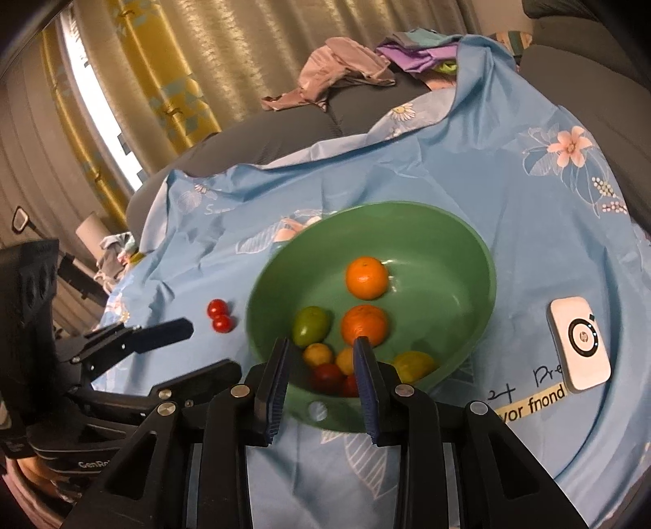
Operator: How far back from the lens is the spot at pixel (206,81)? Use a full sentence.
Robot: The range from the camera to the spot at pixel (206,81) is 73.0cm.
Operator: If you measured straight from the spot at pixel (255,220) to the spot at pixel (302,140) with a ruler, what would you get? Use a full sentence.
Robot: Measured point to point, the spot at pixel (255,220) and the spot at pixel (302,140) are 25.9cm apart.
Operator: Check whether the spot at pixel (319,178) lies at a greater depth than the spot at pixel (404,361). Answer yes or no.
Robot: Yes.
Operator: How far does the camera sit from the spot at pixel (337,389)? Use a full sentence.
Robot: The spot at pixel (337,389) has a depth from the camera of 19.4cm.
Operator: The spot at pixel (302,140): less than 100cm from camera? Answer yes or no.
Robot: Yes.
